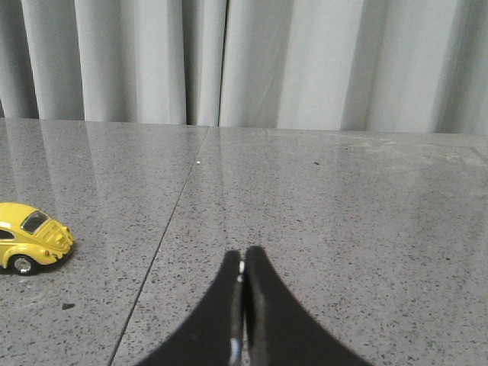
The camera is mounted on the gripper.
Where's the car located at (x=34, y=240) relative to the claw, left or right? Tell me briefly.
From what I can see, left.
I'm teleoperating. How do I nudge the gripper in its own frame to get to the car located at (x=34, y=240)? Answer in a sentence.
It's 15.3 cm to the left, 6.9 cm down and 13.9 cm forward.
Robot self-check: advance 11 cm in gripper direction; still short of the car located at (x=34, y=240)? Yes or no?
Yes
